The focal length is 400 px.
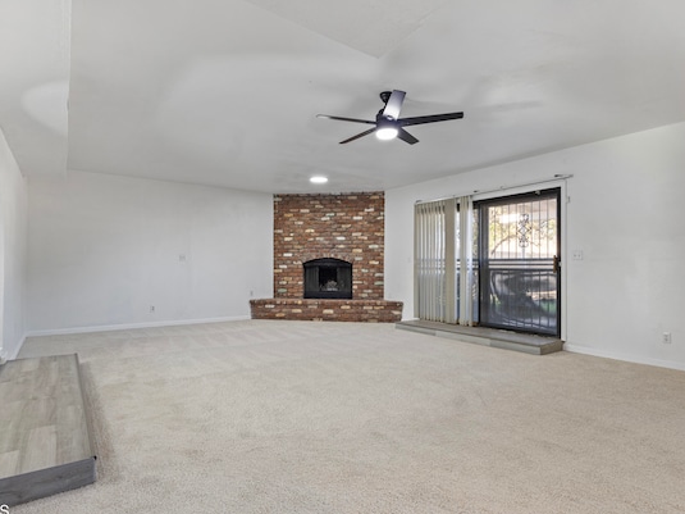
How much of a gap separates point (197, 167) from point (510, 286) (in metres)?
4.83

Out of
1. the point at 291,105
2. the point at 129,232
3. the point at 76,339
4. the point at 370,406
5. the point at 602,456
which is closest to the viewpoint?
the point at 602,456

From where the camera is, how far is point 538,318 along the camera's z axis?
5449mm

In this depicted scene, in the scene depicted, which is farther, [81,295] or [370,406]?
[81,295]

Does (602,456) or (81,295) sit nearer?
(602,456)

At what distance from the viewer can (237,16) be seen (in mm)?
2292

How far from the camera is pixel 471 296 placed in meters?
6.16

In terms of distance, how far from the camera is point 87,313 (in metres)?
5.96

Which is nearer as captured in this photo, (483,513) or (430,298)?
(483,513)

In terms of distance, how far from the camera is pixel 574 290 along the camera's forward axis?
5001 mm

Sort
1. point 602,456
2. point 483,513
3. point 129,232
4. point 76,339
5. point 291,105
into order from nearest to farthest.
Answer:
point 483,513 → point 602,456 → point 291,105 → point 76,339 → point 129,232

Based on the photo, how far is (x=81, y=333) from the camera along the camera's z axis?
573 cm

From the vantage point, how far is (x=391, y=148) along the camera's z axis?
4978 mm

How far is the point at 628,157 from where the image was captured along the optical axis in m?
4.54

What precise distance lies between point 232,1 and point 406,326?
201 inches

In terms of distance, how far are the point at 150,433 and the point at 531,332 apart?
4.86m

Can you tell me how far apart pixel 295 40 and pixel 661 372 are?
4492 millimetres

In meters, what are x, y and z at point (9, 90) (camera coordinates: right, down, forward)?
(-2.38, -1.19, 2.78)

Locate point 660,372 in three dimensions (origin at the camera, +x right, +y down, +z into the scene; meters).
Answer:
(3.11, 1.13, 4.01)

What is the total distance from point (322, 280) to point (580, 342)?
4.58 m

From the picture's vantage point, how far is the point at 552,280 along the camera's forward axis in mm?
5284

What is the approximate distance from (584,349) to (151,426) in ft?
15.6

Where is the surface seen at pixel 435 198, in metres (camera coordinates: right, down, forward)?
(1.55, -0.98, 6.73)
